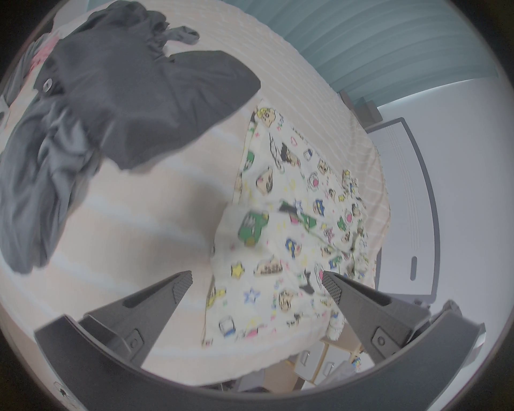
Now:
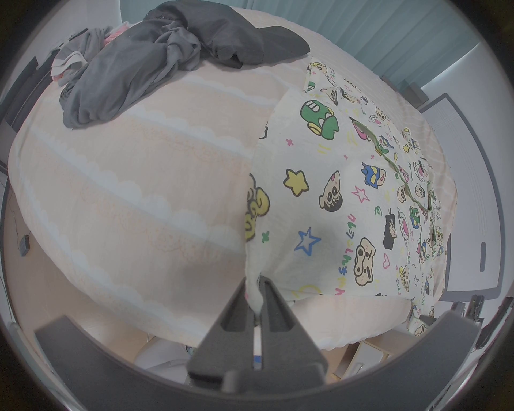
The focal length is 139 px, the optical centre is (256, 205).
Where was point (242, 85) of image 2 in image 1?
[153, 204]
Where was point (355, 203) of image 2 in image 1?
[261, 305]
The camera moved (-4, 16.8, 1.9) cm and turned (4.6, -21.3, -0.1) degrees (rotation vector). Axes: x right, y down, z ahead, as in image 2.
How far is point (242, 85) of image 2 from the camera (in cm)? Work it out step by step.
In image 1: (153, 204)
Lens distortion: too large to triangulate
Estimated depth ≈ 14.5 cm
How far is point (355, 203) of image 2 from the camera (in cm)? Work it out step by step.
In image 1: (261, 305)
Lens distortion: too large to triangulate
Estimated depth ≈ 13.6 cm
